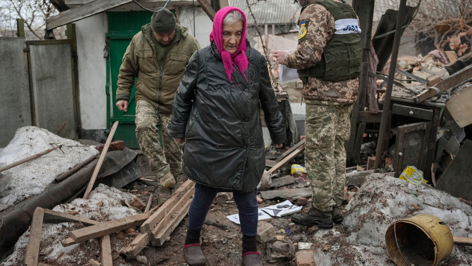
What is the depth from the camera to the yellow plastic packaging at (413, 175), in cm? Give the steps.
Edge pixels: (402, 171), (427, 181)
Physical span across the line of sight ≈ 36.6 cm
Span in pixels = √((427 - 402)² + (181 - 171)²) = 27 px
Focal length ≈ 390 px
Depth = focal length · physical span / span in pixels = 390 · 36.6 / 27 = 528.7 cm
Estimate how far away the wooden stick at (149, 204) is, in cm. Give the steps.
Edge pixels: (152, 193), (146, 212)
Physical span across the line of sight ≈ 24.9 cm
Span in pixels = √((152 - 146)² + (212 - 193)²) = 20 px
Depth = focal length · physical span / span in pixels = 390 · 24.9 / 20 = 485.6 cm
